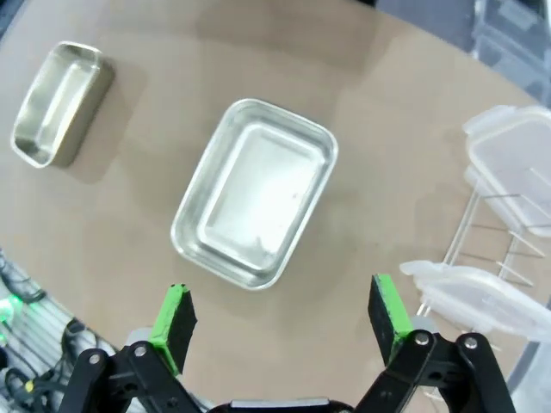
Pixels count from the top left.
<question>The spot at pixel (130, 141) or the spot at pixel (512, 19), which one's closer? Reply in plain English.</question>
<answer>Pretty sure it's the spot at pixel (130, 141).</answer>
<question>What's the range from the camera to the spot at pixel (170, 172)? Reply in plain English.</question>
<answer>Somewhere near 15.1 in.</answer>
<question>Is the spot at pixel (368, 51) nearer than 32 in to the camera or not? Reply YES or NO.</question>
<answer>YES.</answer>
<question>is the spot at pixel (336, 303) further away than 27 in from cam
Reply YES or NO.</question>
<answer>NO.</answer>
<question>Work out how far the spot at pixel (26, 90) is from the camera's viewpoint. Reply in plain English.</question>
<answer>Around 16.5 in.</answer>
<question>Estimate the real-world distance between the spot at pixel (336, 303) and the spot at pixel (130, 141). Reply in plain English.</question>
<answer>13.5 in</answer>
